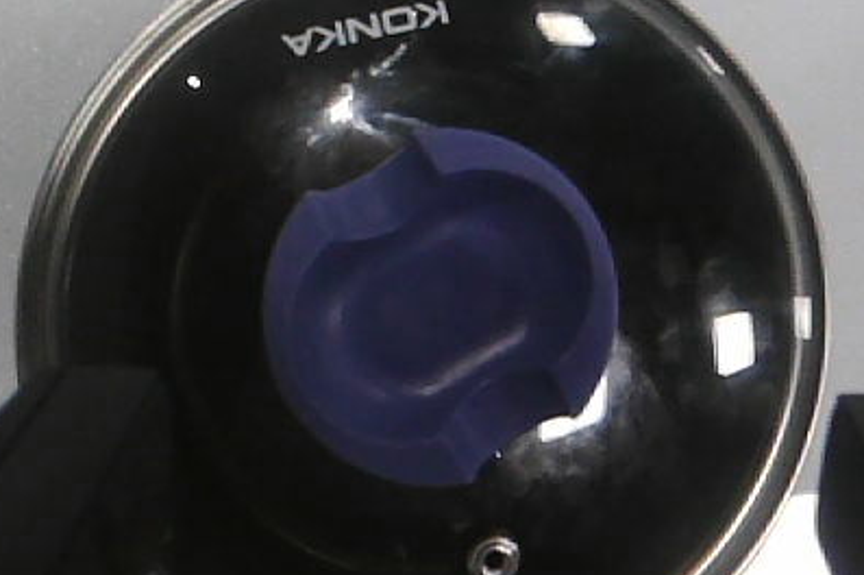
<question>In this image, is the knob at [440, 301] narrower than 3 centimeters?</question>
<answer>no</answer>
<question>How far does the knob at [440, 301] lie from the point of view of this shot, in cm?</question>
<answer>18.7 centimeters</answer>
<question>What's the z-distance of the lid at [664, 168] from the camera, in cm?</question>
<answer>23.5 centimeters</answer>
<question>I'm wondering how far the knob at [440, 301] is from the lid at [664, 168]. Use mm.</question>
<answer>71 millimeters</answer>
